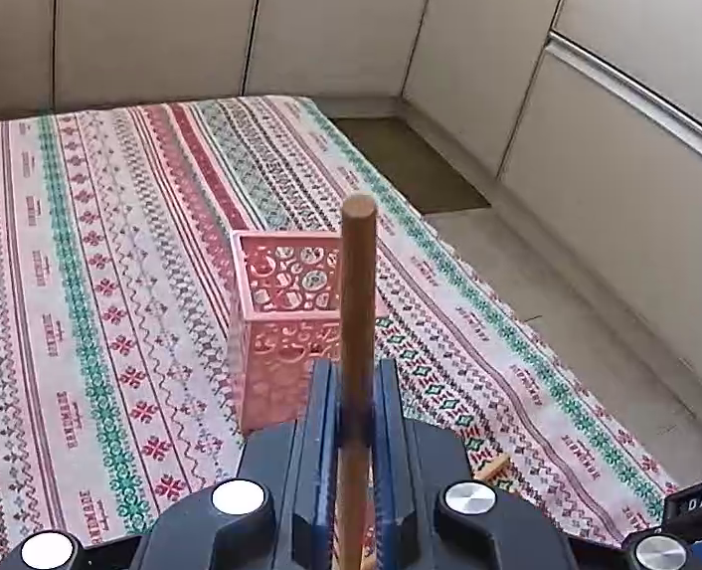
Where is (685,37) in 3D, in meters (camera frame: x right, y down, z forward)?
(0.501, -0.359, 0.762)

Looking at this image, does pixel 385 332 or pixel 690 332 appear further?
pixel 690 332

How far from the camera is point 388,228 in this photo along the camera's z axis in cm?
57.6

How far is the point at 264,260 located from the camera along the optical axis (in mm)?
368

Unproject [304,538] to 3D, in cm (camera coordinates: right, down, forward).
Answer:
(-0.6, 3.2, 7.2)

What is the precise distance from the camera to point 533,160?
1106 millimetres

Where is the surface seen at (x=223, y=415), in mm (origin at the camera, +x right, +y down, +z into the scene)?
(-81, 83, 379)

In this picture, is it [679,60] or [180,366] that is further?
[679,60]

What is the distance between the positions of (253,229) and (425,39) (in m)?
0.973

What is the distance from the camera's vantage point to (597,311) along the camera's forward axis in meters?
1.065

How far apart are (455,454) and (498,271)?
3.467 ft

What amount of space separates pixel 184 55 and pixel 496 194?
70.3cm

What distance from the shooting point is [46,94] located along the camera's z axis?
3.407ft

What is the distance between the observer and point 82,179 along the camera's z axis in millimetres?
517

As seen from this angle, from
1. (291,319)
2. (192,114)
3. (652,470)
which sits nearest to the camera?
(291,319)

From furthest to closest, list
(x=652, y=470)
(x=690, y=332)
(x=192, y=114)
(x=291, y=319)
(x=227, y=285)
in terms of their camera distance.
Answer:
1. (x=690, y=332)
2. (x=192, y=114)
3. (x=227, y=285)
4. (x=652, y=470)
5. (x=291, y=319)

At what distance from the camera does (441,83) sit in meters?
1.299

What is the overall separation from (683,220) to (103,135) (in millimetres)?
807

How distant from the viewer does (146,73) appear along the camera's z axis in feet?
3.665

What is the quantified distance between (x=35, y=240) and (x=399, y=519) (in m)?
0.461

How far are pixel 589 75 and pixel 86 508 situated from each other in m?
0.972

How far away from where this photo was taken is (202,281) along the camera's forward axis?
465mm

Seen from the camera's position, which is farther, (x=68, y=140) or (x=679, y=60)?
(x=679, y=60)
